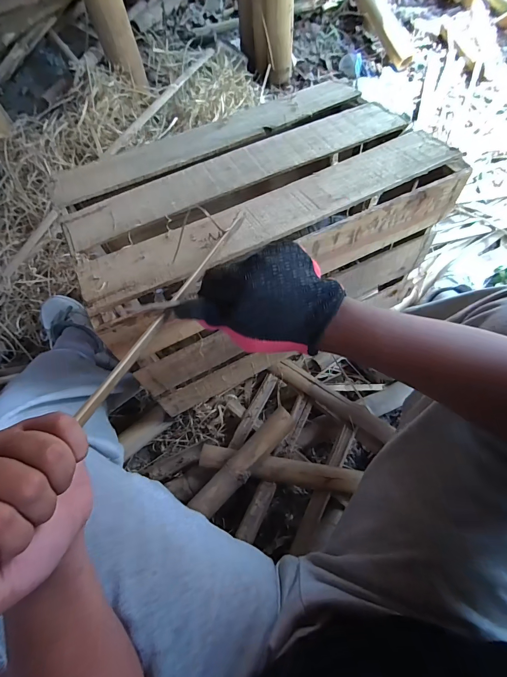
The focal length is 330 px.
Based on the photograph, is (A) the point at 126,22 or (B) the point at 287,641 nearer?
(B) the point at 287,641

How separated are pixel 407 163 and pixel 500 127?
3.357 ft

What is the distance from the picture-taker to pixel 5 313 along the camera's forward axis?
85.6 centimetres

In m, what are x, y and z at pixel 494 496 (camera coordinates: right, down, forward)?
(0.231, 0.151, 0.316)

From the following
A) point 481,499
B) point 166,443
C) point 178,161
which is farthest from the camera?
point 166,443

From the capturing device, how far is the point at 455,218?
95.5cm

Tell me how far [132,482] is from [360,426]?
1.459 ft

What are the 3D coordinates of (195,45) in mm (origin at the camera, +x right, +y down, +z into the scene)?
(-194, -985, 1109)

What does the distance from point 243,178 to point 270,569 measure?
0.56 meters

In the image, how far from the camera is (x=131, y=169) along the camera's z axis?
55.3cm

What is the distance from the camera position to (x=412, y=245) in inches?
24.03

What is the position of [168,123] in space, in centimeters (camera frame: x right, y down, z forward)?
(-25.6, -64.7, 99.6)

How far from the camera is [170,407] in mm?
657

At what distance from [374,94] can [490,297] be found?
3.751ft

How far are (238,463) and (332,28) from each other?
1.70 metres

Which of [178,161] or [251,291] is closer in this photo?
[251,291]

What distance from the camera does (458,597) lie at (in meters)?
0.32

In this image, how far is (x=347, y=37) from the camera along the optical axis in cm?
133.0

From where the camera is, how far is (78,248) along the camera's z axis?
469 mm

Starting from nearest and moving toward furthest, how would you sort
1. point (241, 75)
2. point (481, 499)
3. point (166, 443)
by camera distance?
point (481, 499) < point (166, 443) < point (241, 75)

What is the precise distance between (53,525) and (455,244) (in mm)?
1068

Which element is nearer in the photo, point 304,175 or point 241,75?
point 304,175

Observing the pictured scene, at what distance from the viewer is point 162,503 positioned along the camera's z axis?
397 mm
